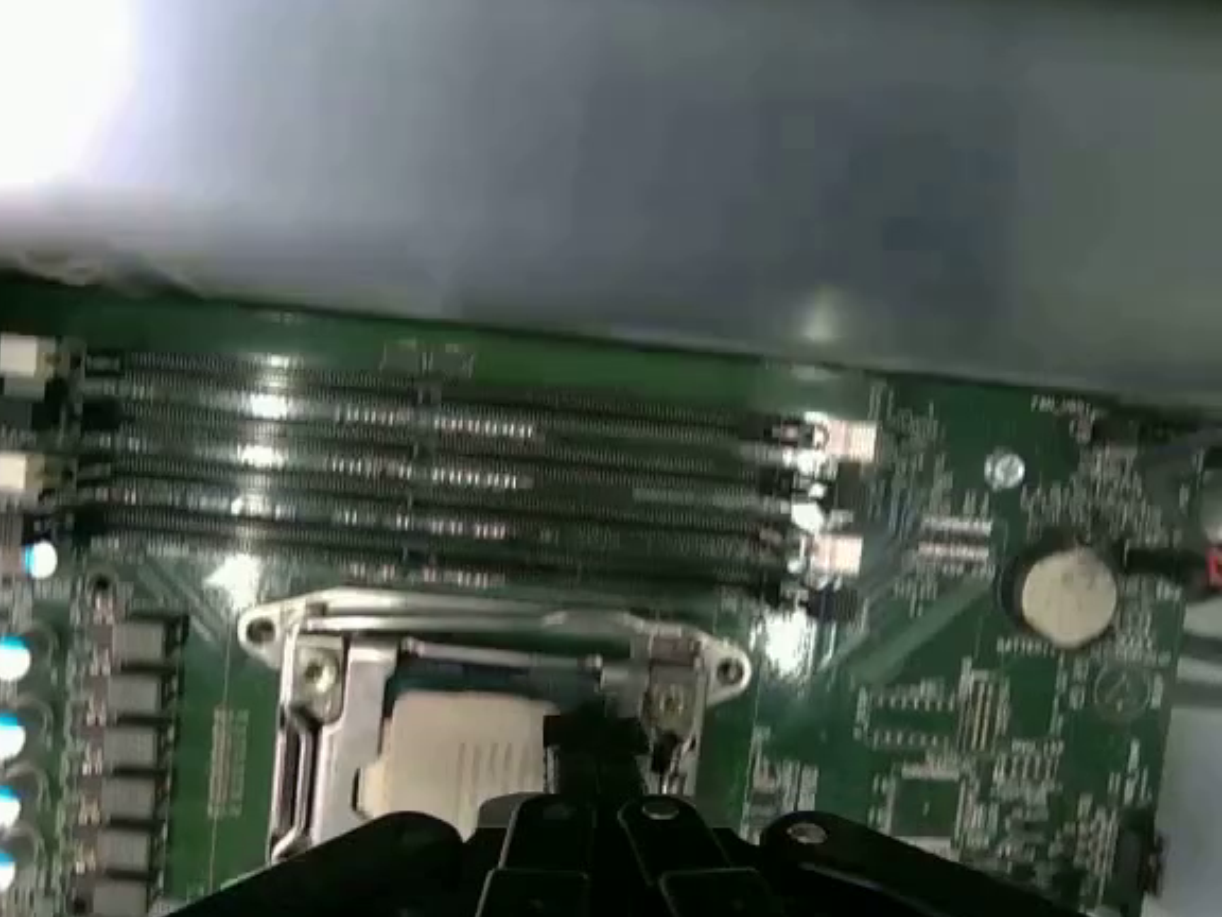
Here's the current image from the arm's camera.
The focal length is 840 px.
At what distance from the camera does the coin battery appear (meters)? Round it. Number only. 0.17
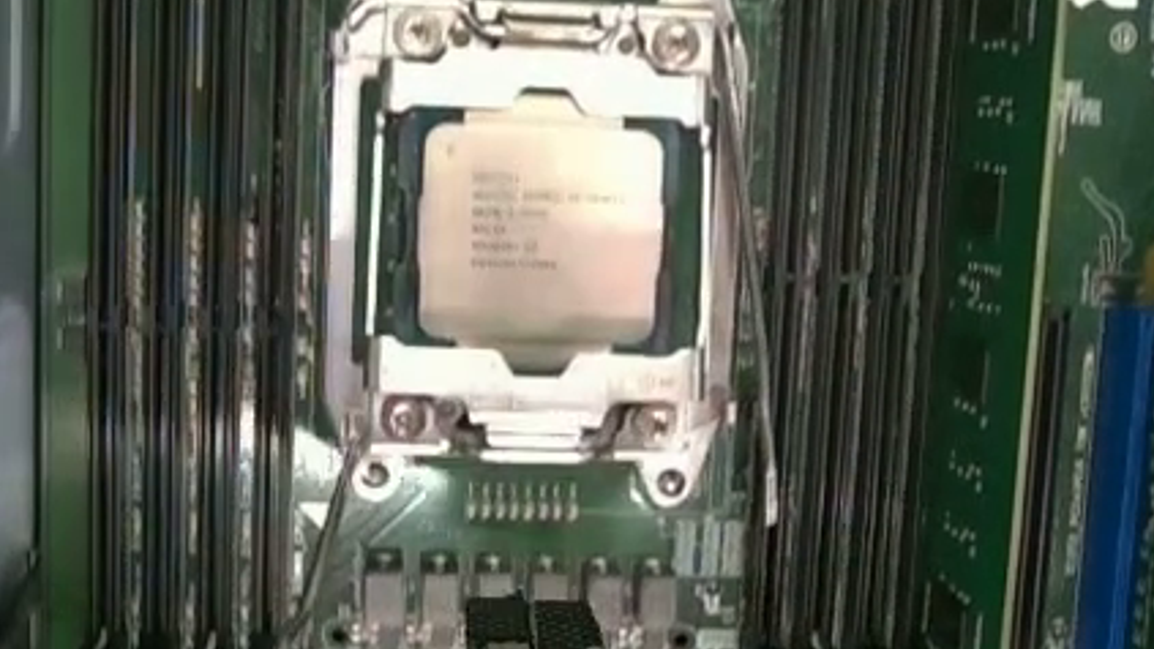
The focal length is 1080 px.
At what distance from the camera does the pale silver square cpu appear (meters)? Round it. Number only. 0.20
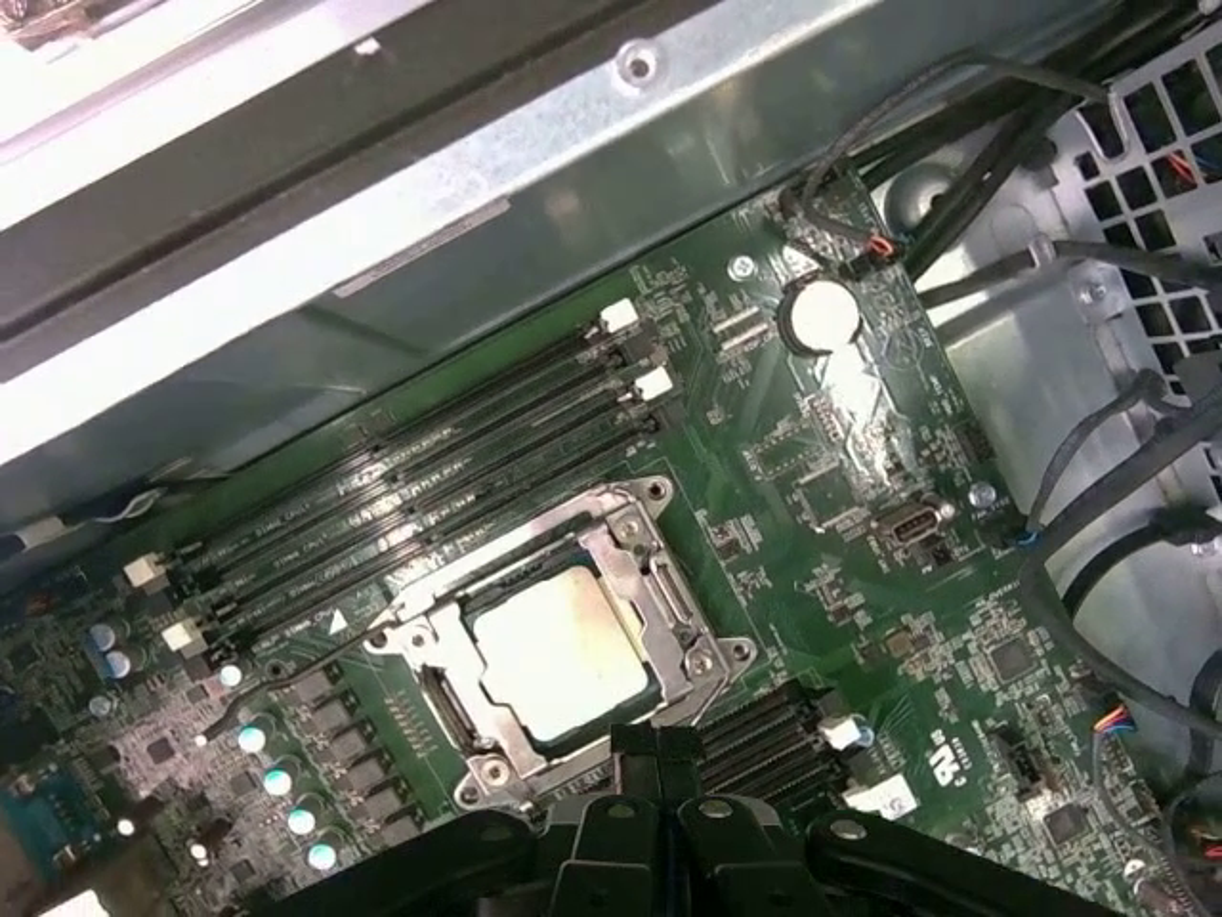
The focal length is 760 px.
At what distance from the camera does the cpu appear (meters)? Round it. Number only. 0.22
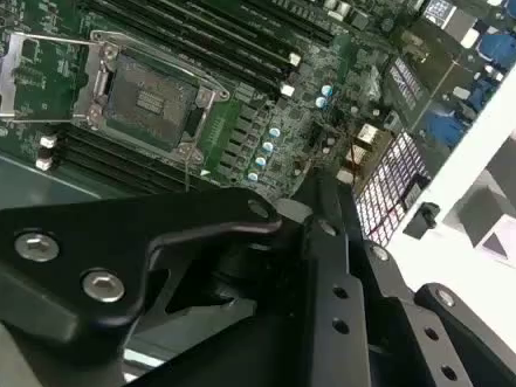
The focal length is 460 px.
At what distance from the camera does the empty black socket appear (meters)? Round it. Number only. 0.33
